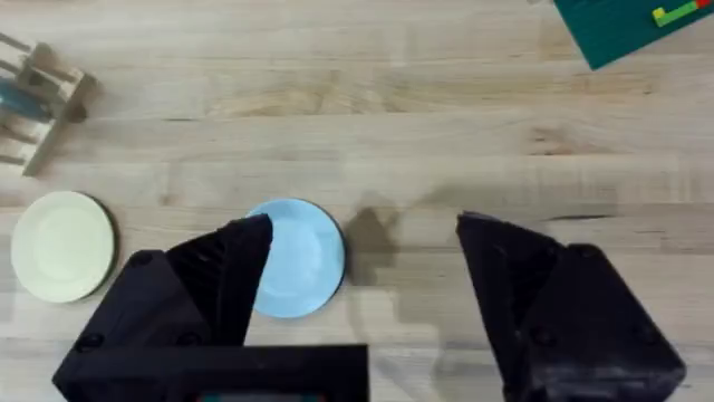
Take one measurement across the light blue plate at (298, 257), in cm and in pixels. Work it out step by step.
Actual size ≈ 11.3 cm
Edges: (292, 198), (302, 316)
Apparent size = √((302 − 292)² + (316 − 198)²) = 118 px
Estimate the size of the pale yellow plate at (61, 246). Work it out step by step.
Actual size ≈ 11.7 cm
Edges: (64, 191), (64, 303)
Apparent size = 303 − 191 = 112 px
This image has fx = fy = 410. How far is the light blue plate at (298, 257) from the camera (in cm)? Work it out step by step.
Distance from the camera = focal length × actual size / apparent size = 410 × 11.3 / 118 = 39.3 cm
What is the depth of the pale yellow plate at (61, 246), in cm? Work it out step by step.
Distance from the camera = focal length × actual size / apparent size = 410 × 11.7 / 112 = 42.8 cm
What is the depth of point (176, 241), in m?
0.42
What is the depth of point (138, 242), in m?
0.42
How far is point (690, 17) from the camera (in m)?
0.38
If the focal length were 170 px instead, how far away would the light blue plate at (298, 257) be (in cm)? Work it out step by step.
Distance from the camera = focal length × actual size / apparent size = 170 × 11.3 / 118 = 16.3 cm
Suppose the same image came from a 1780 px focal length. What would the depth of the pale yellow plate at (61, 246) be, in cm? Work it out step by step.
Distance from the camera = focal length × actual size / apparent size = 1780 × 11.7 / 112 = 185.9 cm
